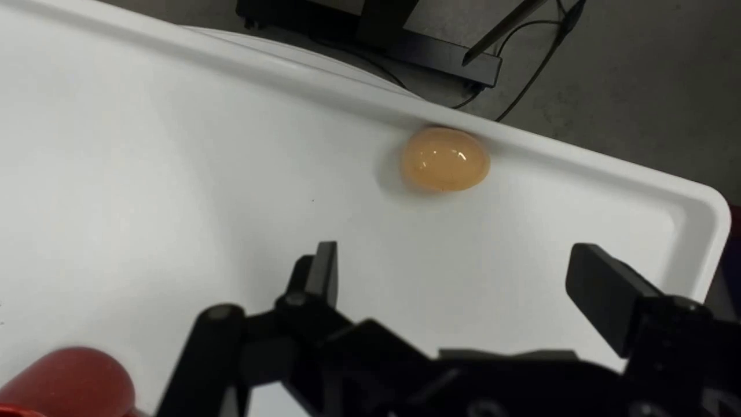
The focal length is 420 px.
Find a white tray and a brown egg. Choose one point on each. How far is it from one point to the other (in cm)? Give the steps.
White tray: pixel (199, 154), depth ~ 32.5 cm
Brown egg: pixel (446, 163), depth ~ 30.5 cm
Difference in the image plane ~ 18.6 cm
Depth difference = 32.5 - 30.5 = 2.0 cm
Distance = sqrt(difference in the image plane**2 + depth difference**2) = sqrt(18.6**2 + 2.0**2) = 18.7 cm
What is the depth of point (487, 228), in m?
0.352
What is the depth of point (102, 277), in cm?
33.4
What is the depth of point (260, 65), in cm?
29.9
